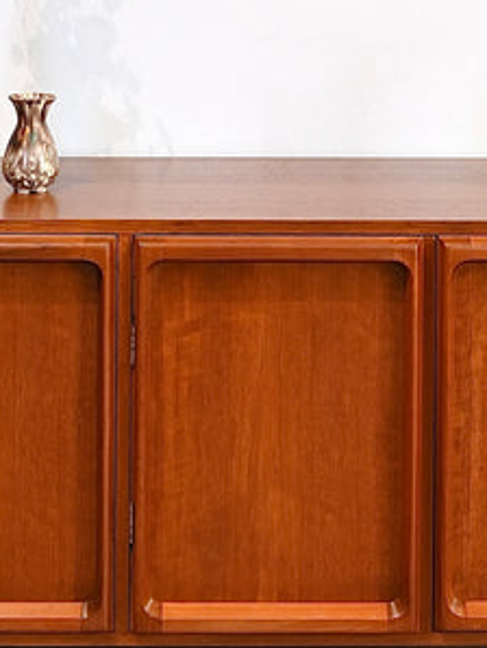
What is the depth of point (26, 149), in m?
2.852
